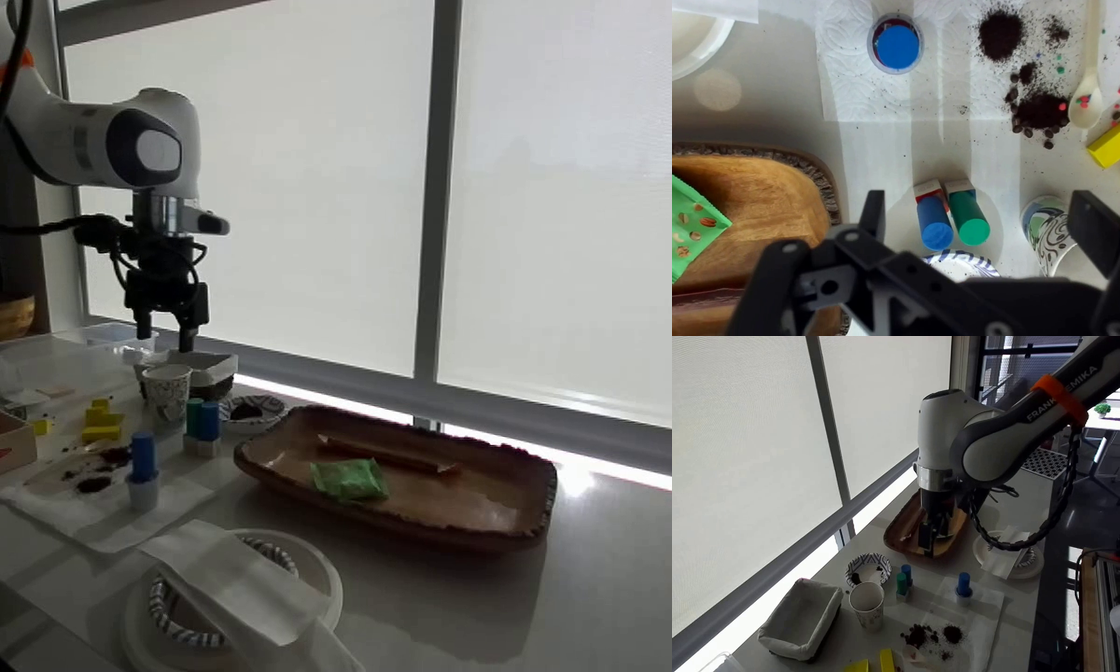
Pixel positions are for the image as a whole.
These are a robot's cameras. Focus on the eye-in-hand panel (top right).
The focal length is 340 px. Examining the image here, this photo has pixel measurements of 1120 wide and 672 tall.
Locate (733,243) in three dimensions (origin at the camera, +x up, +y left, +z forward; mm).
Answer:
(-83, 178, 383)

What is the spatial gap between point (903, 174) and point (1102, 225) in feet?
0.861

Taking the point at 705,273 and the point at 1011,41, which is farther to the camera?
the point at 705,273

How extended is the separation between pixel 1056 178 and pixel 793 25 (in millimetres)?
323

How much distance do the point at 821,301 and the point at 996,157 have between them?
0.301 m

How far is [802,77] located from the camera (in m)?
0.345

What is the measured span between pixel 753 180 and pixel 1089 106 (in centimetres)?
36.3

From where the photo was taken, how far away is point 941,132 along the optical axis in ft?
1.201

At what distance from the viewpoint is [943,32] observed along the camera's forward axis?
33.3 cm

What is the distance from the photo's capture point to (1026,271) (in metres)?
0.431

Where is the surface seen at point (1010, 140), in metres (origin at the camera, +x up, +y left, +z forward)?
(0.030, -0.126, 0.371)

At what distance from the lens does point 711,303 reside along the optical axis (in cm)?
38.9

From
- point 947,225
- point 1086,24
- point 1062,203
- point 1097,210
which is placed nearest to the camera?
point 1097,210

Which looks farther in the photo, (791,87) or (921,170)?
(921,170)

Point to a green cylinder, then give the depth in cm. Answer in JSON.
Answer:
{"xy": [969, 219], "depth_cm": 30.3}

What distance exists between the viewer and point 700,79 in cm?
34.3

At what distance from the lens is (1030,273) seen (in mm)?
432

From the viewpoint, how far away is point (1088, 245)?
0.459 feet
